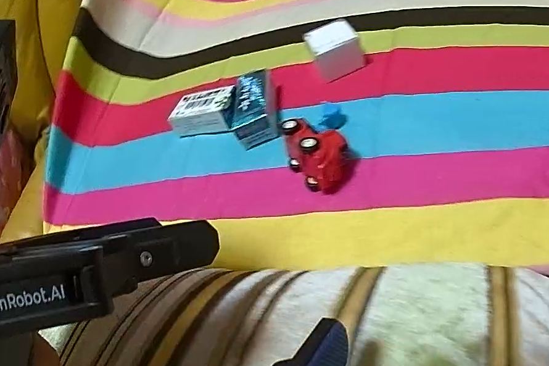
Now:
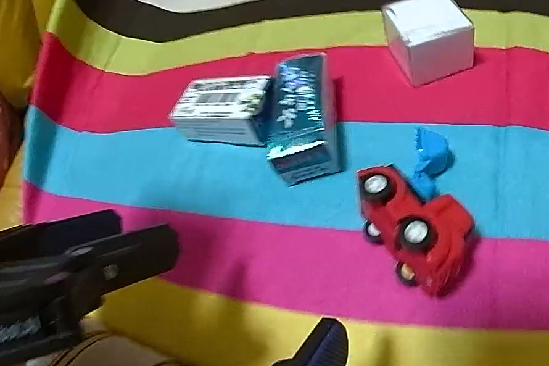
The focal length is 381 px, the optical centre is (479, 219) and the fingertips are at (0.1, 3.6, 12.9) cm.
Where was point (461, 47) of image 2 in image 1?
[353, 52]
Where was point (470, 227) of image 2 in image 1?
[344, 144]
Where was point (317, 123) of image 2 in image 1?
[262, 105]
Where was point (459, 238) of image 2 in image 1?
[335, 148]
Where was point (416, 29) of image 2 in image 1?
[323, 44]
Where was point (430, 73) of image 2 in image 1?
[335, 72]
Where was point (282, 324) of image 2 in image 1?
[236, 227]
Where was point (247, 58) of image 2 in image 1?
[218, 81]
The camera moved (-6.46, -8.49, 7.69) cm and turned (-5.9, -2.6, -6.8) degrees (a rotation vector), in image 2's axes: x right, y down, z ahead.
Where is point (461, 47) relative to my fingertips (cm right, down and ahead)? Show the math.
In image 1: (353, 52)
Lens distortion: too large to triangulate
Depth ≈ 19.9 cm
Right of the camera ≈ -1.0 cm
Down from the camera ≈ -9.7 cm
From the fingertips = (right, down, depth) − fingertips = (-1.0, -9.7, 19.9) − (0.1, 3.6, 12.9) = (-1.1, -13.3, 7.0) cm
Between the fingers? no
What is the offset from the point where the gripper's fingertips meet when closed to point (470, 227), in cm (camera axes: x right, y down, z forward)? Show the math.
In image 1: (344, 144)
Lens distortion: small
Without the rotation = (344, 144) rotated by (5.9, 2.6, 6.8) degrees = (372, 89)
Disparity in y = 89 − 227 = -138 px
Pixels from centre = 89 − 219 = -130 px
Depth = (focal length × move down − pixels from centre × move ahead) / disparity = (381 × (-8.49) − (-130) × 7.69) / (-138) = (-3234.69 − (-999.7)) / (-138) = -2234.99 / (-138) = 16.2 cm
Right of the camera = (x − centre x) × depth / focal length = (470 − 479) × 16.2 / 381 = -0.4 cm
Down from the camera = (y − centre y) × depth / focal length = (227 − 219) × 16.2 / 381 = 0.3 cm
From the fingertips = (right, down, depth) − fingertips = (-0.4, 0.3, 16.2) − (0.1, 3.6, 12.9) = (-0.5, -3.3, 3.3) cm
Between the fingers? no
